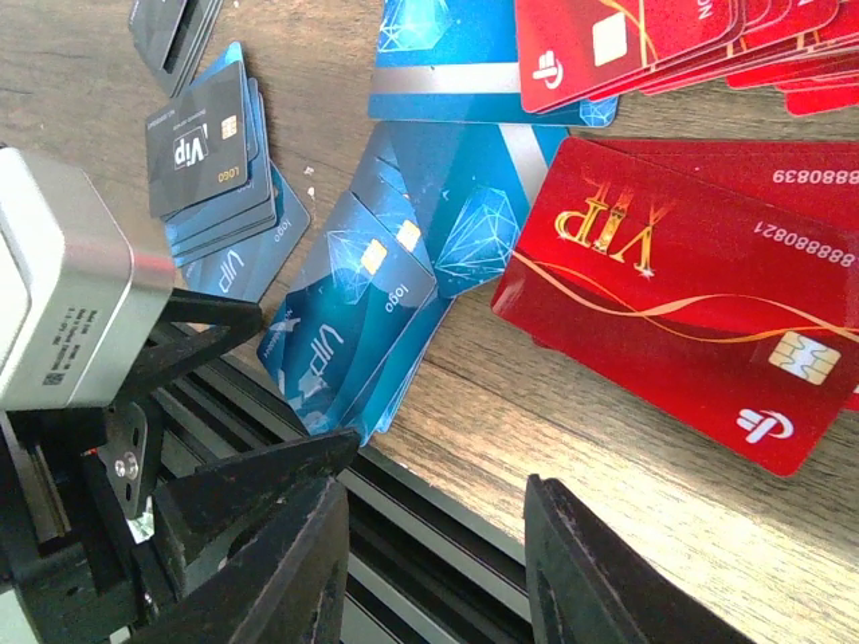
Operator: To have a horizontal scan of the image reach the gold chip near [807, 358] only after the blue card near [446, 52], should it begin at the right or left edge?
Robot: left
Operator: Suppose the gold chip near [807, 358] is moved to where the blue card near [446, 52] now sits. Which way does it go in the image, left or right?
Robot: left
Operator: Suppose you tipped the photo onto its side so its top edge faced right. Which of the blue card near [446, 52] or the gold chip near [807, 358] would sit nearer the right edge?
Robot: the blue card
Operator: If you slide a card upward over the picture from the bottom, which of the top red card near [577, 46] or the gold chip near [807, 358] disappears later?
Robot: the top red card
